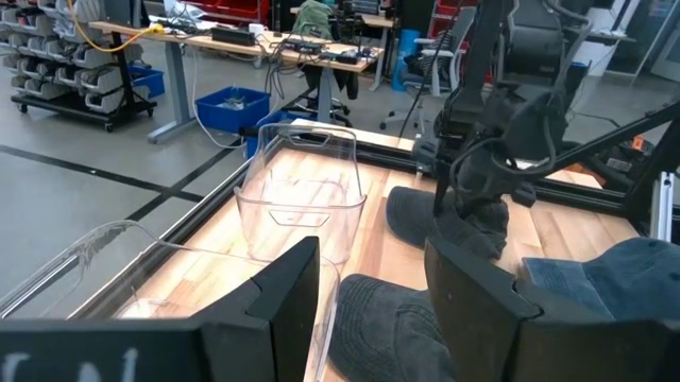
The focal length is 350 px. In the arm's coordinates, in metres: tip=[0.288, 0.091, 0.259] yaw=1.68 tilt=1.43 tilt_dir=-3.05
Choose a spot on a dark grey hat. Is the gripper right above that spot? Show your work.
Dark grey hat: at (388, 348)
Where the gripper would land: below the picture
Offset right in the picture ≈ 0.056 m
Offset up in the picture ≈ 0.141 m
Picture right, in the arm's axes = (cos(yaw), sin(yaw)) = (cos(1.68), sin(1.68)) = (-0.109, 0.994)
Picture up, in the arm's axes = (-sin(yaw), cos(yaw)) = (-0.994, -0.109)
Move = offset right × picture right + offset up × picture up = 0.056 × (-0.109, 0.994) + 0.141 × (-0.994, -0.109) = (-0.146, 0.040) m
Goal = tip + move = (0.288, 0.091) + (-0.146, 0.040) = (0.142, 0.131) m
Distance to move = √((-0.146)² + 0.040²) = 0.151 m
Lined up (within 0.02 m)? 0.151 ≥ 0.02, so no
